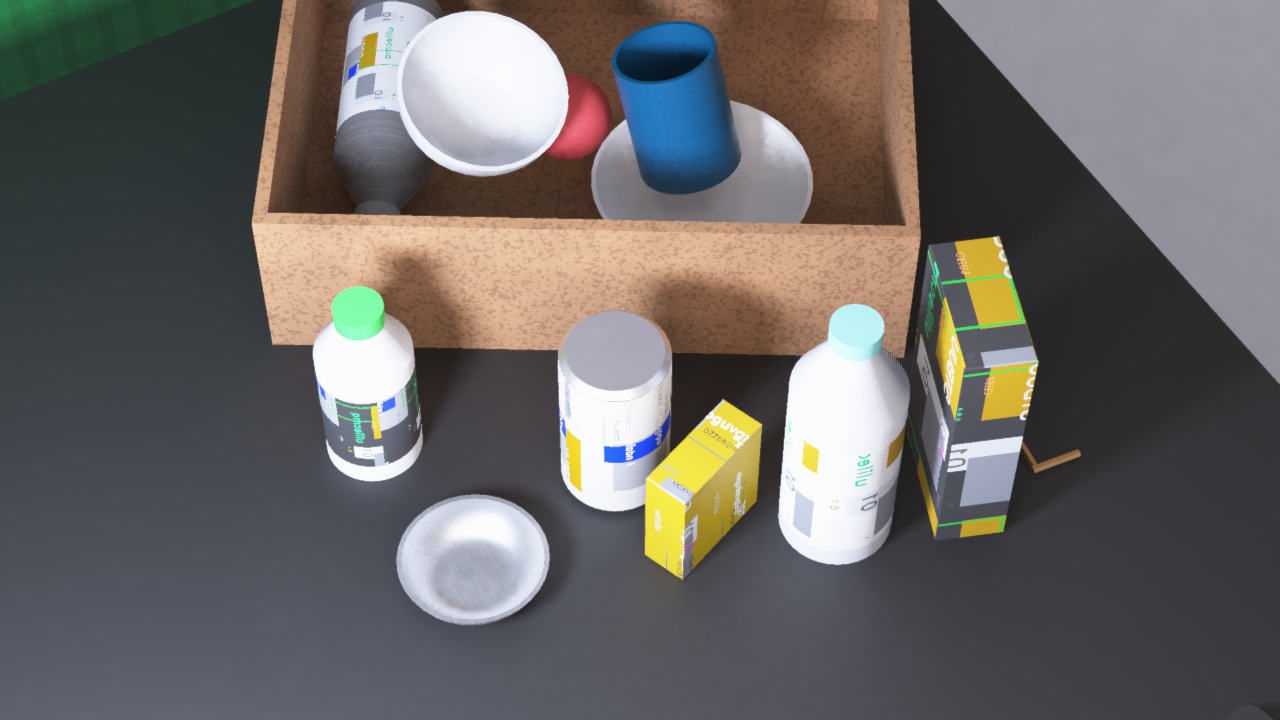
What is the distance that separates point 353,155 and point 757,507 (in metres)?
0.35

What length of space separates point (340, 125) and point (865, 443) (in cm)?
44.7

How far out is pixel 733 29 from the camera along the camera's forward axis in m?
1.87

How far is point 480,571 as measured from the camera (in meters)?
1.60

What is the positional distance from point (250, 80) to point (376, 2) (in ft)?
0.37

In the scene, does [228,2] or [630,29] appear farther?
[228,2]

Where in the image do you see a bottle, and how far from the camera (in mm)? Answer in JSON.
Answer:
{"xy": [373, 109], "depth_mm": 1734}

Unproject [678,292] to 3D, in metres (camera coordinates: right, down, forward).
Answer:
(0.024, -0.042, 1.653)

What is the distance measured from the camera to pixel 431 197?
1.77m

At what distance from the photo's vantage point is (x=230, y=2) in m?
2.09

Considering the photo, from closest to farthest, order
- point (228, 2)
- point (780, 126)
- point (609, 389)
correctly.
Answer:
point (609, 389)
point (780, 126)
point (228, 2)

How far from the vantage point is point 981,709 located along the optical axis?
5.083 ft

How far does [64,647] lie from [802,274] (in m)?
0.49

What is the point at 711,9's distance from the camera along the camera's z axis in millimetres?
1868

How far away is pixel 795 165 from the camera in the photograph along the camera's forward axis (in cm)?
175.6

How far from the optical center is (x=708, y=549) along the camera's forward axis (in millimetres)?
1609

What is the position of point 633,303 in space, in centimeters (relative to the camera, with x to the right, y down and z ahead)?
(-0.4, -3.5, 166.2)

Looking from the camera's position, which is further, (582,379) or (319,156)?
(319,156)
